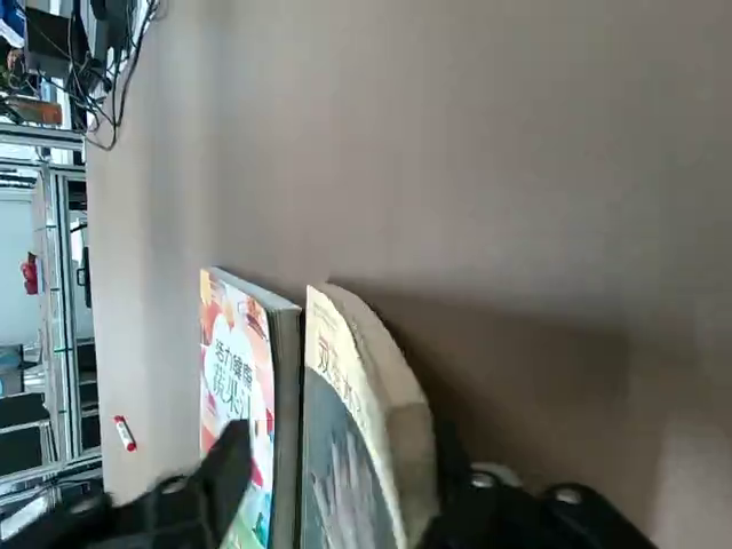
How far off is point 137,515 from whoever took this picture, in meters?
Roughly 0.096 meters.
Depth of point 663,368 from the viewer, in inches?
Around 5.1 inches.
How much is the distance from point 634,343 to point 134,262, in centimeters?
Just about 75.8 centimeters.
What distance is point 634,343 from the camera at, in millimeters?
Roughly 135 millimeters.
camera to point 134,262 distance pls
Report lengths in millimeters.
Depth: 730 millimeters.
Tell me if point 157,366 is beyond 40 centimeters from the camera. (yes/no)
Yes
